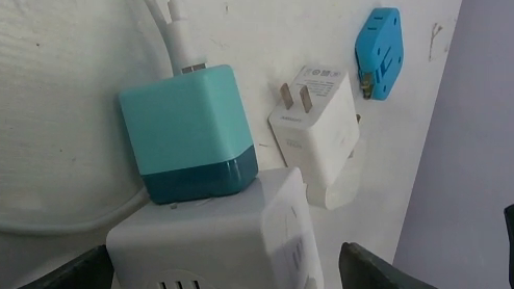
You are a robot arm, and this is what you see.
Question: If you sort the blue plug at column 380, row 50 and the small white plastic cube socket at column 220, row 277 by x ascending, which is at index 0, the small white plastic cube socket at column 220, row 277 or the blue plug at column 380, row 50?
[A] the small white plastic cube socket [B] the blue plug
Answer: [A] the small white plastic cube socket

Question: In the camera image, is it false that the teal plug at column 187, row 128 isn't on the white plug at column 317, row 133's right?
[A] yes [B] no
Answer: [B] no

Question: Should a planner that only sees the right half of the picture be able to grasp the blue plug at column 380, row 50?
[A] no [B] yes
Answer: [B] yes

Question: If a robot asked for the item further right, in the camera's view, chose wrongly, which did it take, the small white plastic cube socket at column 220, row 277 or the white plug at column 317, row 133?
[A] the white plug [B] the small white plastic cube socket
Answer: [B] the small white plastic cube socket

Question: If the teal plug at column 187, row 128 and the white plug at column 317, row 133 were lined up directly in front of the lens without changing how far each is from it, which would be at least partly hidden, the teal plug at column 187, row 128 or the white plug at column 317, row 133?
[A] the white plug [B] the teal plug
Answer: [A] the white plug

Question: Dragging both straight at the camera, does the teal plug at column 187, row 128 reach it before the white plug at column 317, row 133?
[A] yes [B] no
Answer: [A] yes

